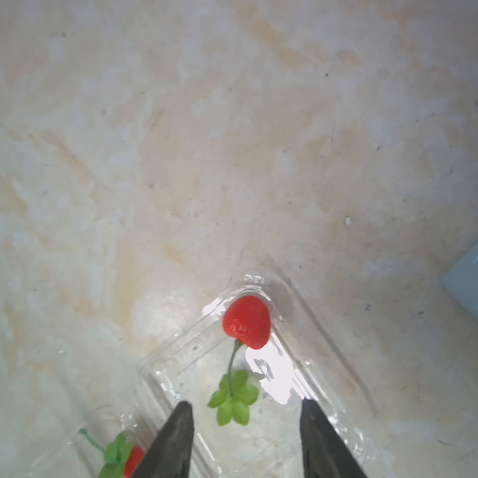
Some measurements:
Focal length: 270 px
Looking down the gripper's axis, the fingertips are behind the red strawberry at x=246, y=324 by 1.7 in.
